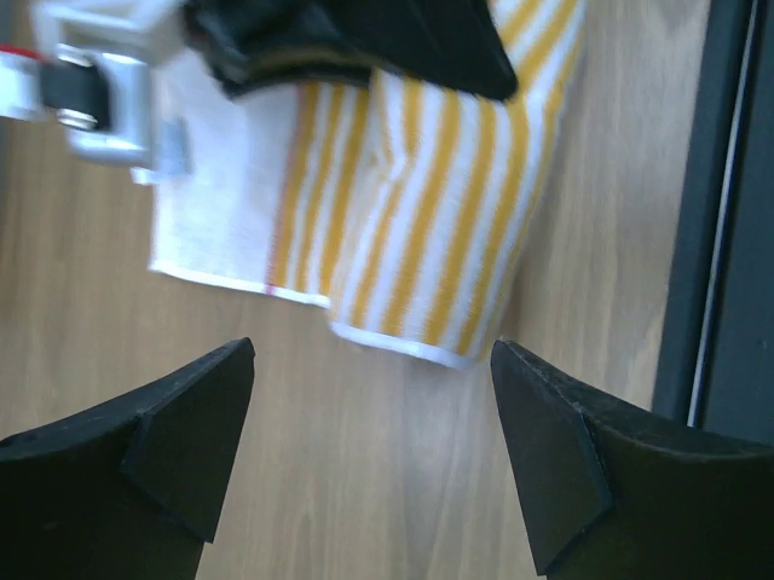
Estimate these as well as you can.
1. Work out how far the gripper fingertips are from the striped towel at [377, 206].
7.6 cm
